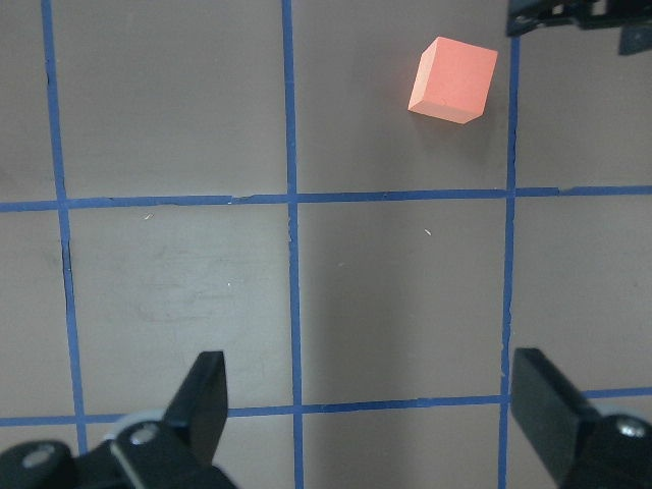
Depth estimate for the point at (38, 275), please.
About 50.5 centimetres.

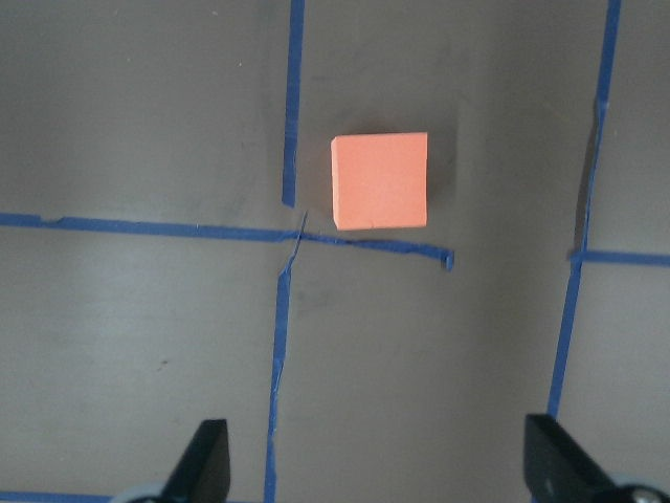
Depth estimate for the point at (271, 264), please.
About 38.8 centimetres.

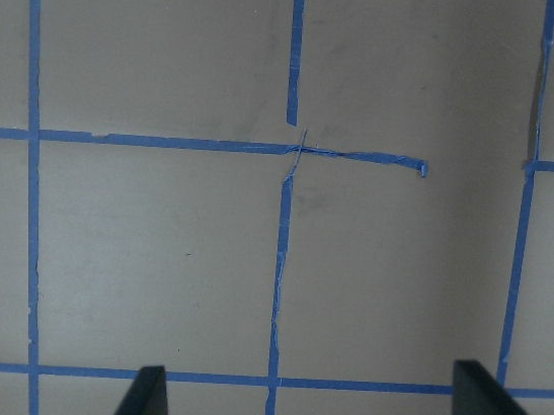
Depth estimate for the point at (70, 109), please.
About 44.2 centimetres.

